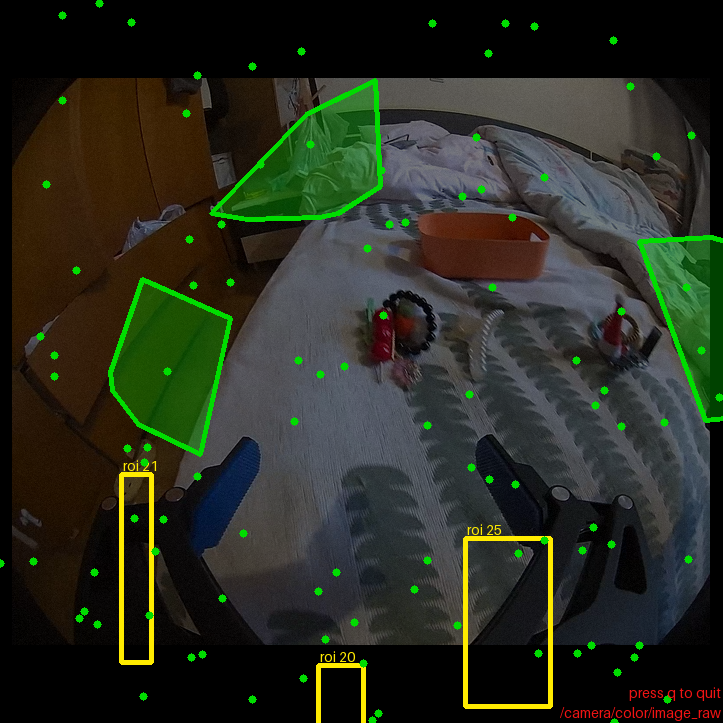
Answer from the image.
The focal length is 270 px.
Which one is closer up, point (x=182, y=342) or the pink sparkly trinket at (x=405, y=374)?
The pink sparkly trinket at (x=405, y=374) is the nearer one.
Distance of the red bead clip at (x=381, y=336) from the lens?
It's roughly 0.239 m from the lens.
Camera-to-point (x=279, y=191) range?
It's about 1.187 m away.
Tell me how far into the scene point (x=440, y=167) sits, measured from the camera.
Somewhere near 0.670 m.
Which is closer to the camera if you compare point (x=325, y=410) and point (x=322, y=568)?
That's point (x=322, y=568).
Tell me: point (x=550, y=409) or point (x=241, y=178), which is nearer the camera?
It's point (x=550, y=409).
